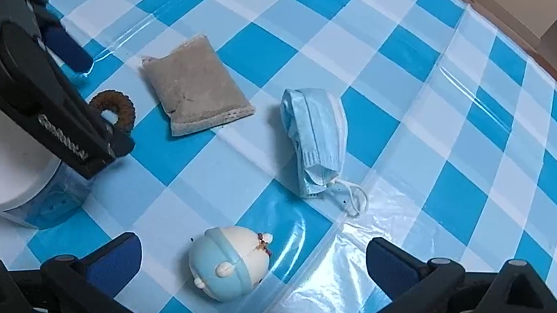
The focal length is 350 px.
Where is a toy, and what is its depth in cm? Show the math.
Pixel: (229, 260)
Edge pixels: (189, 255), (267, 271)
Span in pixels = sqrt((267 - 189)**2 + (271 - 255)**2) = 80 px
Physical span ~ 4.7 cm
Depth = focal length * physical span / span in pixels = 350 * 4.7 / 80 = 20.6 cm
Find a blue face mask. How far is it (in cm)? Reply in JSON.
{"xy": [313, 115], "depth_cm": 24.0}
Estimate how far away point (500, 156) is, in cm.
28.1
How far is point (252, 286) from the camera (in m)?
0.20
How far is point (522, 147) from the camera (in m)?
0.29
